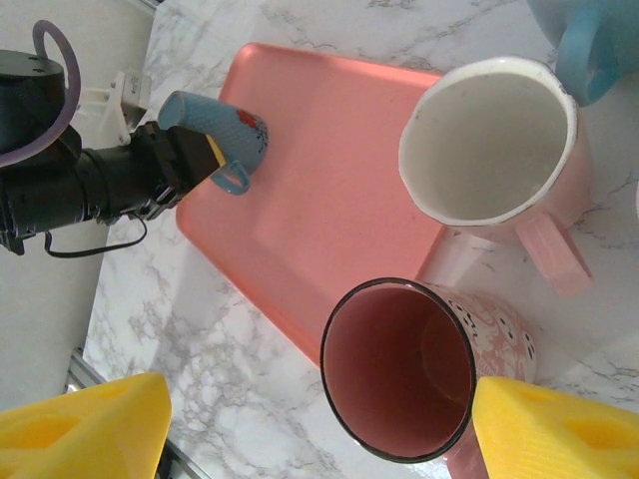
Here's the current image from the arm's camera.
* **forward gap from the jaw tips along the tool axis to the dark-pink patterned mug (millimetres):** 139
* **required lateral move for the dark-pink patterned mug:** right
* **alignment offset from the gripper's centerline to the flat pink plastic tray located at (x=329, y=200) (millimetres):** 7 to the right, 51 down
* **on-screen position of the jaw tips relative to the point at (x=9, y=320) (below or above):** below
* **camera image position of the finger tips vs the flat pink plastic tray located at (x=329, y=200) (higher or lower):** lower
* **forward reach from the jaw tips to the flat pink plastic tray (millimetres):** 300
